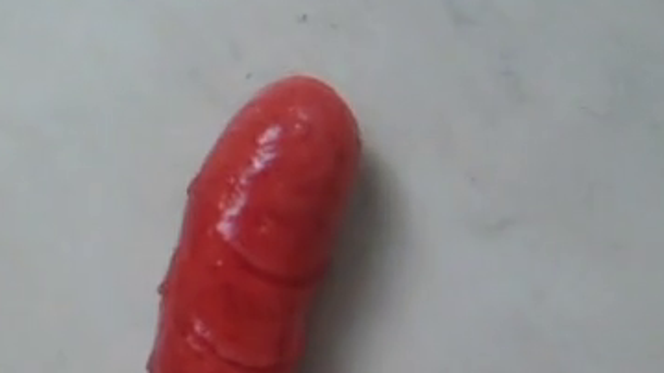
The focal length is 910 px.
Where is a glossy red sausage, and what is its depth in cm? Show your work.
Pixel: (270, 192)
Opposite edges: (160, 311), (302, 338)
Apparent span = √((302 - 160)² + (338 - 311)²) = 145 px
Physical span ≈ 2.5 cm
Depth = focal length · physical span / apparent span = 910 · 2.5 / 145 = 15.7 cm
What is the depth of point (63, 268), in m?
0.184
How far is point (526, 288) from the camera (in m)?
0.170
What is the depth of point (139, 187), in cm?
18.0
